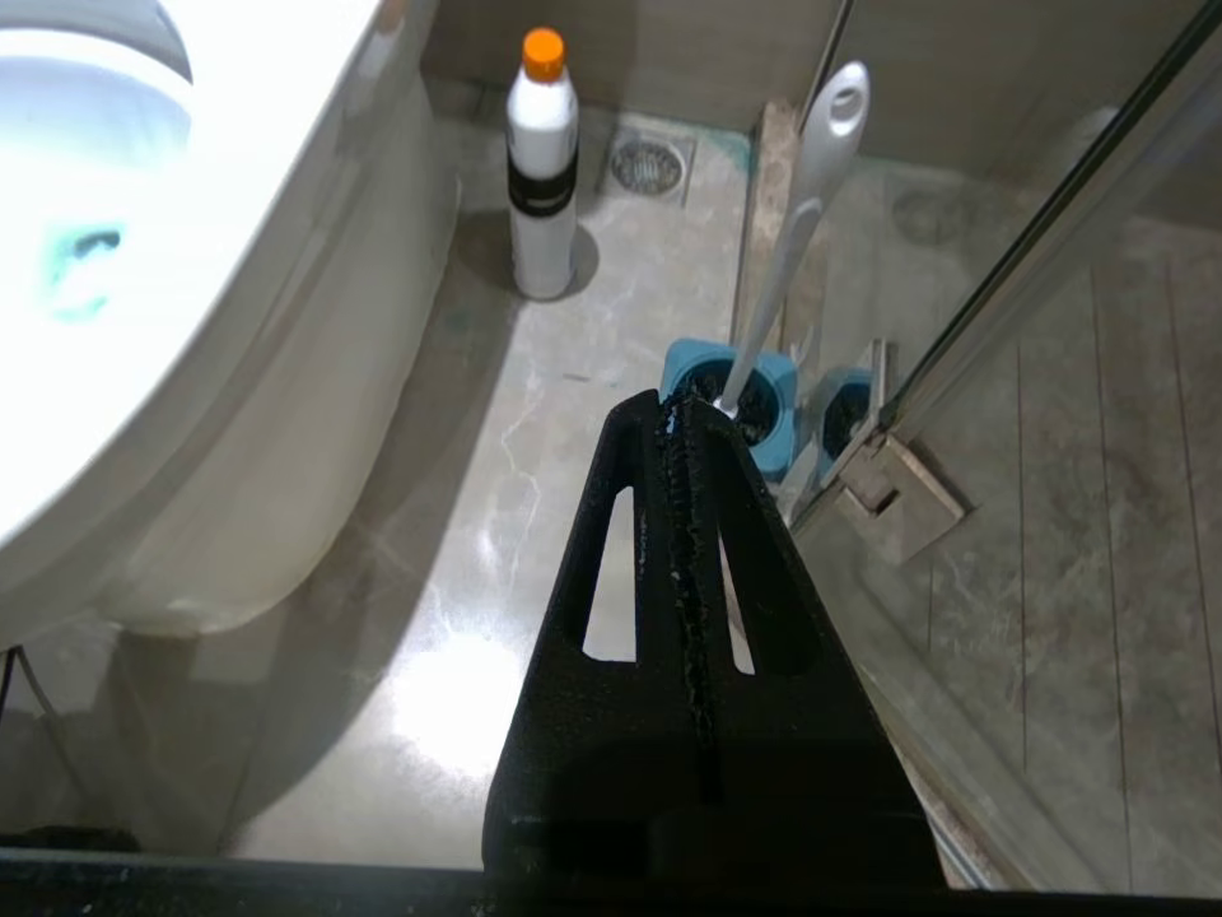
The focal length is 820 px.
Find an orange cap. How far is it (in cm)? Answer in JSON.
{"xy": [540, 49], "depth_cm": 61.2}
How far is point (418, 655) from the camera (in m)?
0.70
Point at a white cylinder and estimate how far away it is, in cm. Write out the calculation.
Pixel: (540, 110)
Edge pixels: (509, 163), (575, 163)
Span in the image = 575 - 509 = 66 px
Physical span: about 5.5 cm
Depth = focal length * physical span / span in the image = 820 * 5.5 / 66 = 68.3 cm
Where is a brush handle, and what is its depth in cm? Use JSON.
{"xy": [834, 125], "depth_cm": 37.5}
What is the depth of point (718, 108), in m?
0.94
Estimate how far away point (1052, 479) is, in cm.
35.3
